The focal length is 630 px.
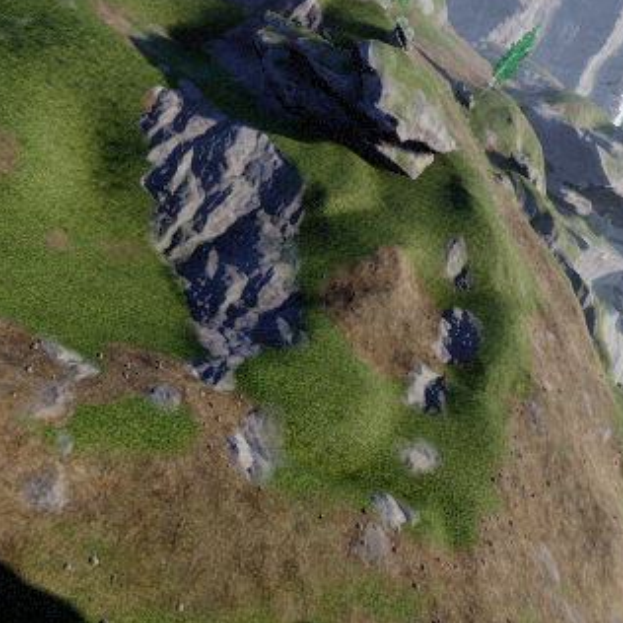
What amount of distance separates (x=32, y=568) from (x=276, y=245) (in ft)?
85.4

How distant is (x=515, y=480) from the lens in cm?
3391

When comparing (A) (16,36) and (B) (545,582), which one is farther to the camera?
(A) (16,36)

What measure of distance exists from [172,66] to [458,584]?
125 feet

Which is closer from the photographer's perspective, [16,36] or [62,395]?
[62,395]

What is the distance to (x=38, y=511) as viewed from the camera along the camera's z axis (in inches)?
736

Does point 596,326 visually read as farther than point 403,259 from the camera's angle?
Yes

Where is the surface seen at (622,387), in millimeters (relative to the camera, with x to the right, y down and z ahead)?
(27564, 6624, 54137)

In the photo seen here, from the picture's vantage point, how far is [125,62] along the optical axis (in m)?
43.0

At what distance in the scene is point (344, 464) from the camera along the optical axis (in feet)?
96.1

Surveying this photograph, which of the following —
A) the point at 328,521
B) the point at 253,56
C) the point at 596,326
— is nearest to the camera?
the point at 328,521

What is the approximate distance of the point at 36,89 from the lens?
39.3 metres

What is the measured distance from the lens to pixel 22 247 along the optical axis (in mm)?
31519

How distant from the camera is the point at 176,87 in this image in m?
44.2

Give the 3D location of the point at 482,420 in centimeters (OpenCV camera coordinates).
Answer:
(982, 615, 3562)

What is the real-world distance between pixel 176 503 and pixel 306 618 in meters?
5.57

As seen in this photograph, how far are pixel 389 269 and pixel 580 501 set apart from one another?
59.0 feet

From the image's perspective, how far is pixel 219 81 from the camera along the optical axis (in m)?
46.7

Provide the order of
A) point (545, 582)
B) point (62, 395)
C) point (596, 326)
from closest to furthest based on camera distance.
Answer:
point (62, 395) < point (545, 582) < point (596, 326)

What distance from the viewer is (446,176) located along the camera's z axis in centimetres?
5059

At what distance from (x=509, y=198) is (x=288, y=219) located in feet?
90.3

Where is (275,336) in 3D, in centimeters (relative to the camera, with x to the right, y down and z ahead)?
(-179, 121, 3363)

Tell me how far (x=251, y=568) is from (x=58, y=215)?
22842mm
